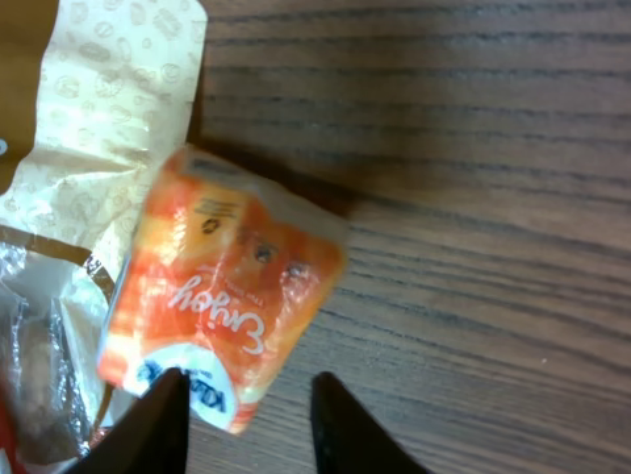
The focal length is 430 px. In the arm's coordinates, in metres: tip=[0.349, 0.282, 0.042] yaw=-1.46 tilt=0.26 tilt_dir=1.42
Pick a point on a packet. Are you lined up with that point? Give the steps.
Packet: pixel (233, 270)
Spot straight below the gripper: (259, 374)
Error right in the picture ≈ -0.007 m
Error up in the picture ≈ 0.025 m
Picture right, in the arm's axes = (cos(yaw), sin(yaw)) = (cos(-1.46), sin(-1.46)) = (0.111, -0.994)
Picture up, in the arm's axes = (-sin(yaw), cos(yaw)) = (0.994, 0.111)
Move = error right * picture right + error up * picture up = -0.007 * (0.111, -0.994) + 0.025 * (0.994, 0.111) = (0.024, 0.010) m
Target = tip + move = (0.349, 0.282) + (0.024, 0.010) = (0.373, 0.292) m
Length of the move = sqrt(0.024^2 + 0.010^2) = 0.026 m
Lined up (within 0.02 m)? 0.026 >= 0.02, so no
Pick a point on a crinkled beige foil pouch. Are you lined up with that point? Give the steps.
Crinkled beige foil pouch: pixel (37, 90)
Spot straight below the gripper: (259, 374)
Error right in the picture ≈ -0.073 m
Error up in the picture ≈ 0.062 m
Picture right, in the arm's axes = (cos(yaw), sin(yaw)) = (cos(-1.46), sin(-1.46)) = (0.111, -0.994)
Picture up, in the arm's axes = (-sin(yaw), cos(yaw)) = (0.994, 0.111)
Move = error right * picture right + error up * picture up = -0.073 * (0.111, -0.994) + 0.062 * (0.994, 0.111) = (0.054, 0.079) m
Target = tip + move = (0.349, 0.282) + (0.054, 0.079) = (0.403, 0.361) m
Length of the move = sqrt(0.054^2 + 0.079^2) = 0.096 m
Lined up (within 0.02 m)? 0.096 >= 0.02, so no
